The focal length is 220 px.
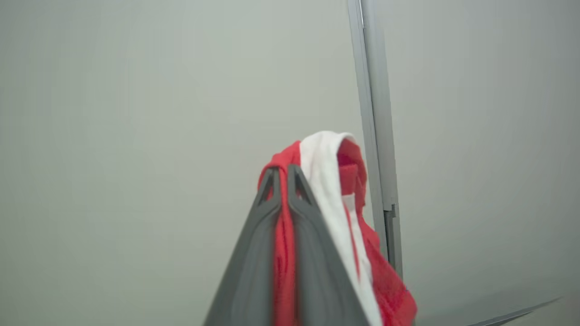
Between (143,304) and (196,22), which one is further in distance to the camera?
(143,304)

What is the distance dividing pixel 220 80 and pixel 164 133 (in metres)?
0.160

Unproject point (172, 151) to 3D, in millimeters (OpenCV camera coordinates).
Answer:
(-245, -11, 460)

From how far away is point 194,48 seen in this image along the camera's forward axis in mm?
444

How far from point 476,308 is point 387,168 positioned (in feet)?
1.727

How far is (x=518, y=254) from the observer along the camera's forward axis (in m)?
0.586

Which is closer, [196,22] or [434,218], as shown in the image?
[196,22]

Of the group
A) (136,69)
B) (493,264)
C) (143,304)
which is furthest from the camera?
(493,264)

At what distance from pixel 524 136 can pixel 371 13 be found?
0.492 m

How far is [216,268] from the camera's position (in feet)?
1.657

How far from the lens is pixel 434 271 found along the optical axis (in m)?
0.572

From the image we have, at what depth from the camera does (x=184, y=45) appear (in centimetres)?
44.2

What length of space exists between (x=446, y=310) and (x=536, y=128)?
0.545 meters

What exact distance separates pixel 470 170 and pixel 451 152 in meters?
0.075

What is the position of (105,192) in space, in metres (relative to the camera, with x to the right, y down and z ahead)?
(-0.390, 0.074, 0.455)

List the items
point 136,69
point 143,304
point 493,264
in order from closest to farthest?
1. point 136,69
2. point 143,304
3. point 493,264

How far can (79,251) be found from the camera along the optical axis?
0.467 metres

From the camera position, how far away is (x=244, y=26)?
0.449 meters

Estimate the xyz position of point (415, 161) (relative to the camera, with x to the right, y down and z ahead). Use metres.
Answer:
(0.298, 0.010, 0.517)

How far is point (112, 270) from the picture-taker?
482 mm

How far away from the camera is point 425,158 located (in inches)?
20.37

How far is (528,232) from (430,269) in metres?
0.305
